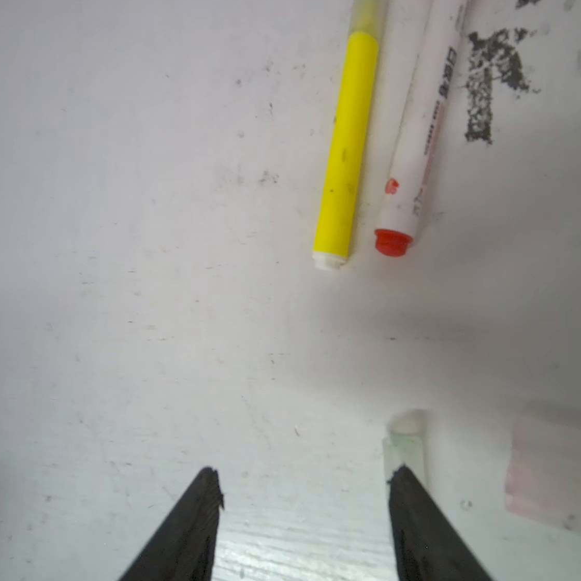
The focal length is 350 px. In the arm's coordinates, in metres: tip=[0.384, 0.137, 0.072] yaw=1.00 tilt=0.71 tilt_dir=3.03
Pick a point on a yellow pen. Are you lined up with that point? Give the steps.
Yellow pen: at (332, 237)
Where the gripper would land if lowered straight down: (352, 432)
Error right in the image ≈ -0.003 m
Error up in the image ≈ 0.077 m
Image right, in the arm's axes = (cos(yaw), sin(yaw)) = (cos(1.00), sin(1.00)) = (0.540, 0.841)
Image up, in the arm's axes = (-sin(yaw), cos(yaw)) = (-0.841, 0.540)
Move = error right · image right + error up · image up = -0.003 · (0.540, 0.841) + 0.077 · (-0.841, 0.540) = (-0.066, 0.039) m
Target = tip + move = (0.384, 0.137) + (-0.066, 0.039) = (0.318, 0.176) m
Distance to move = √((-0.066)² + 0.039²) = 0.077 m
Lined up (within 0.02 m)? 0.077 ≥ 0.02, so no
